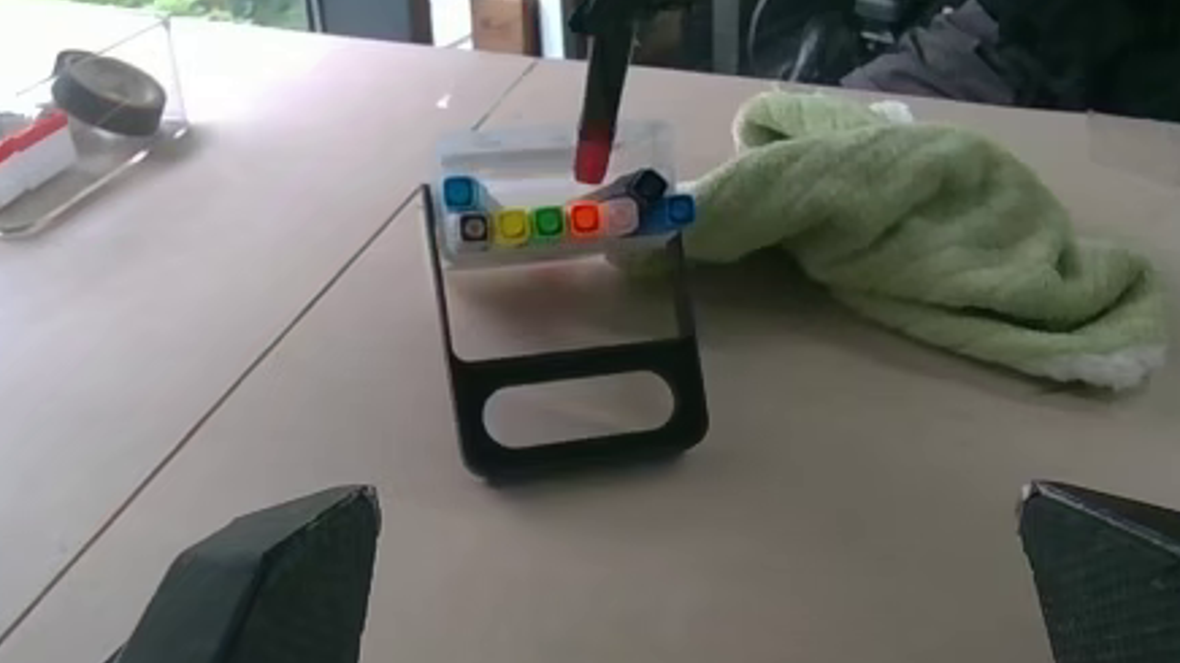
<question>Compared with panning left, does panning the camera right carry more or less chance of the pale-green cloth at (924, 223) blocking the middle of the view?
a. less b. more</question>
<answer>b</answer>
<question>To make the centring error on the pale-green cloth at (924, 223) worse, should the camera be rotated right or left?
a. left b. right</question>
<answer>a</answer>
